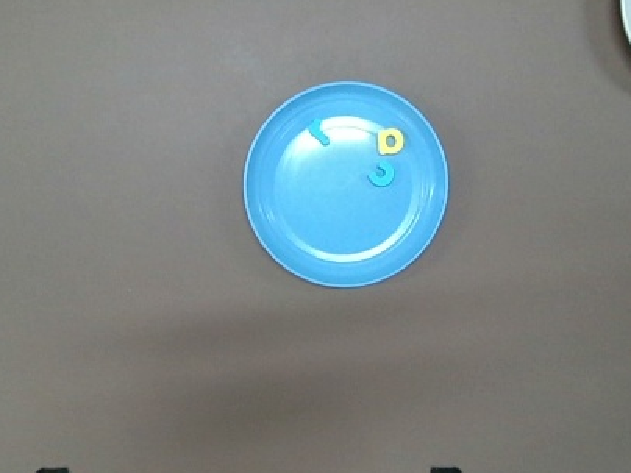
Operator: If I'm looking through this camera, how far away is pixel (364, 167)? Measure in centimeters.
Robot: Approximately 60.3 centimeters
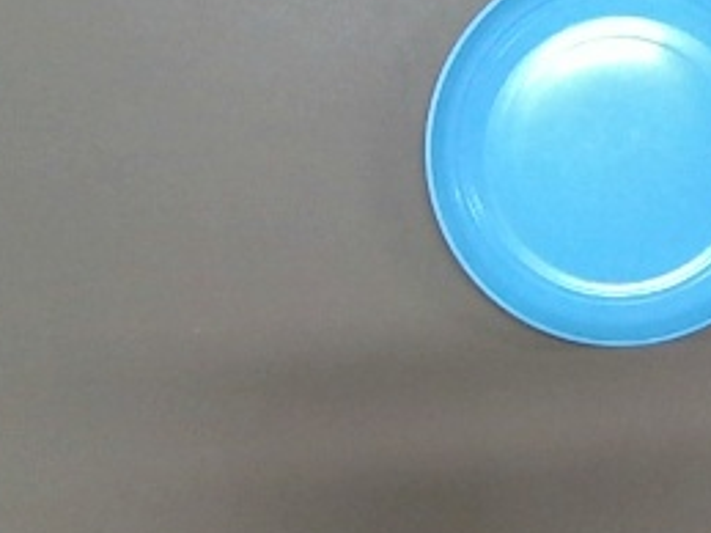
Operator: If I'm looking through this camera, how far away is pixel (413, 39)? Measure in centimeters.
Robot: Approximately 54.8 centimeters
